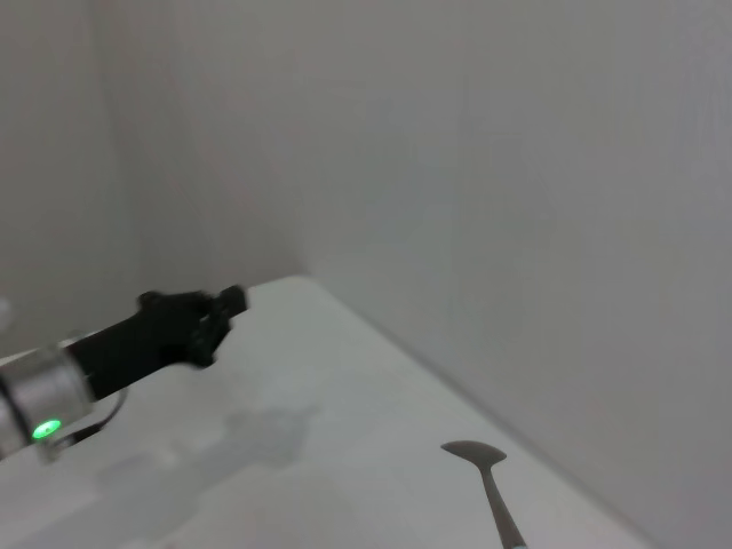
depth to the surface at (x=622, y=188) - 462 mm
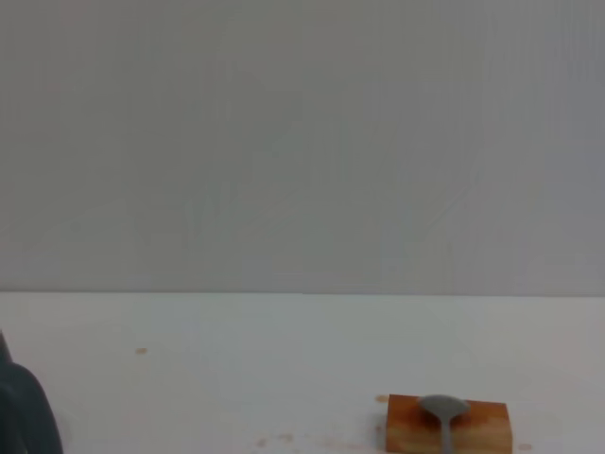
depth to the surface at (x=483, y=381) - 344 mm
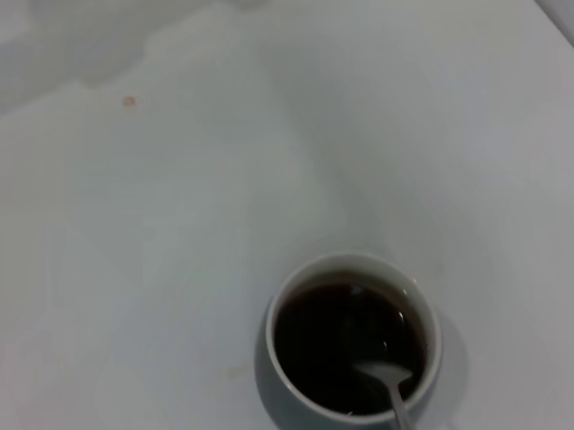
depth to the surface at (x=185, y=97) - 449 mm
